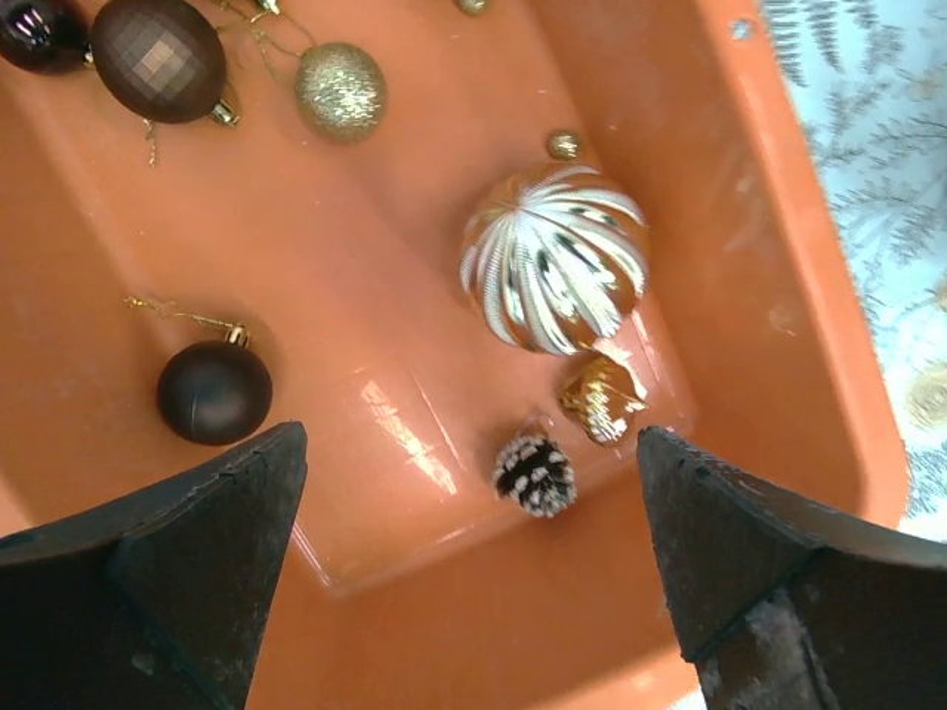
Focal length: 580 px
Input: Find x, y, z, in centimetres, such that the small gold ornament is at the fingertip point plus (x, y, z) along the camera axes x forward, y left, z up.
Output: [11.0, -5.9, 0.3]
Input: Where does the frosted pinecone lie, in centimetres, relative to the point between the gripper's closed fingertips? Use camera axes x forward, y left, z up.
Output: [11.2, -2.8, -3.1]
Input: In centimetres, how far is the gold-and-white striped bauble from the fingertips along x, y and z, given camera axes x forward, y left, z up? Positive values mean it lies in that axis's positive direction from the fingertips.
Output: [5.8, -3.0, 5.6]
